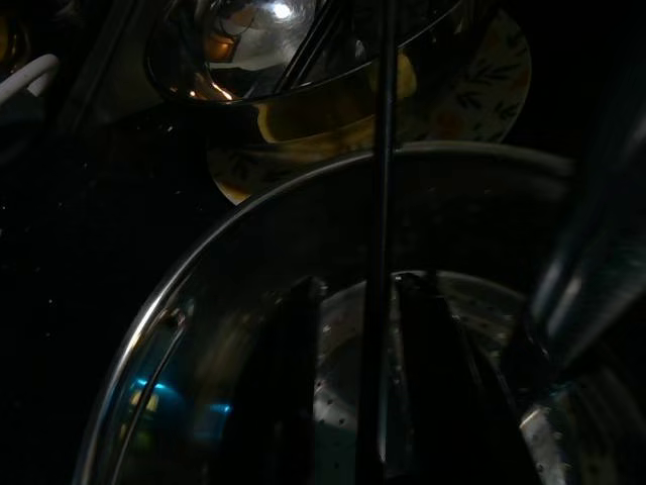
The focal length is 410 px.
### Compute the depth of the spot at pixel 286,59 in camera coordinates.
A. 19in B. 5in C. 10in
C

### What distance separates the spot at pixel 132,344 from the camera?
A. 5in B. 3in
A

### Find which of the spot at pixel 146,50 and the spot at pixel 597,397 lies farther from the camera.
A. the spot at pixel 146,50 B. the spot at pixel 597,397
A

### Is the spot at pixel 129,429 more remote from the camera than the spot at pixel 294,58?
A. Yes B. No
B

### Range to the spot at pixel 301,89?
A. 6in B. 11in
A

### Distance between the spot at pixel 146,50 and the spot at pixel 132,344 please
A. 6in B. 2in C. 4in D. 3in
A

